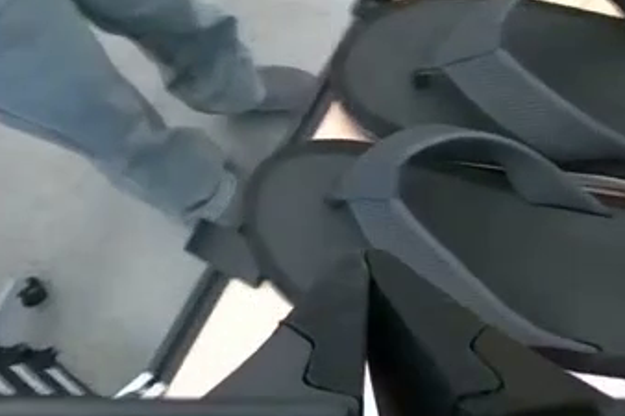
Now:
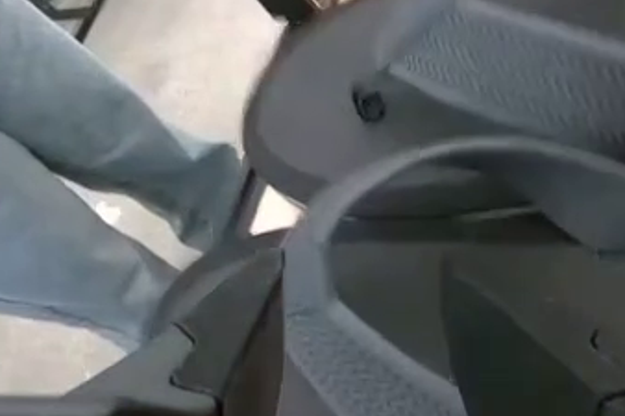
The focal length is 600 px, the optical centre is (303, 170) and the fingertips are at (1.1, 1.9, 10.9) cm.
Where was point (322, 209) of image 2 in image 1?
[394, 145]
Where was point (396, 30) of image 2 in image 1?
[453, 50]
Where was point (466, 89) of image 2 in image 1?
[484, 98]
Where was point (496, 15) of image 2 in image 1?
[514, 67]
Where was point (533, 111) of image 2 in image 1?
[516, 123]
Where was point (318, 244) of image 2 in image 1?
[393, 168]
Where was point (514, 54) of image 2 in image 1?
[517, 91]
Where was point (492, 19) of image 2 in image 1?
[512, 69]
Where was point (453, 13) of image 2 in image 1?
[492, 57]
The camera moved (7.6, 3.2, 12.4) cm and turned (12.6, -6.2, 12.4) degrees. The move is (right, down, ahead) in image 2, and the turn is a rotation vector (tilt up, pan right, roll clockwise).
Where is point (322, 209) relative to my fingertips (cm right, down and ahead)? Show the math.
Same point in image 1: (394, 145)
Lens distortion: small
Corrected for the turn = (394, 145) rotated by (-12.6, 6.2, -12.4) degrees = (470, 251)
Disparity in x = 470 - 322 = 148 px
Pixels from centre = 470 - 303 = 167 px
Depth = (focal length * move right - pixels from centre * move ahead) / disparity = (600 * 7.6 - 167 * 12.4) / 148 = (4560 - 2070.8) / 148 = 2489.2 / 148 = 16.8 cm
Right of the camera = (x - centre x) * depth / focal length = (322 - 303) * 16.8 / 600 = 0.5 cm
Down from the camera = (y - centre y) * depth / focal length = (209 - 170) * 16.8 / 600 = 1.1 cm
Offset = (right, down, depth) - fingertips = (0.5, 1.1, 16.8) - (1.1, 1.9, 10.9) = (-0.6, -0.8, 5.9) cm
If I closed now, would that point be between the fingertips? no
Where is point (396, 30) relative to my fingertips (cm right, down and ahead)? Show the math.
Same point in image 1: (453, 50)
Lens distortion: small
Corrected for the turn = (453, 50) rotated by (-12.6, 6.2, -12.4) degrees = (503, 145)
Disparity in y = 145 - 30 = 115 px
Pixels from centre = 145 - 170 = -25 px
Depth = (focal length * move down - pixels from centre * move ahead) / disparity = (600 * 3.2 - (-25) * 12.4) / 115 = (1920 - (-310)) / 115 = 2230 / 115 = 19.4 cm
Right of the camera = (x - centre x) * depth / focal length = (396 - 303) * 19.4 / 600 = 3.0 cm
Down from the camera = (y - centre y) * depth / focal length = (30 - 170) * 19.4 / 600 = -4.5 cm
Offset = (right, down, depth) - fingertips = (3.0, -4.5, 19.4) - (1.1, 1.9, 10.9) = (1.9, -6.4, 8.5) cm
If I closed now, would that point be between the fingertips? no
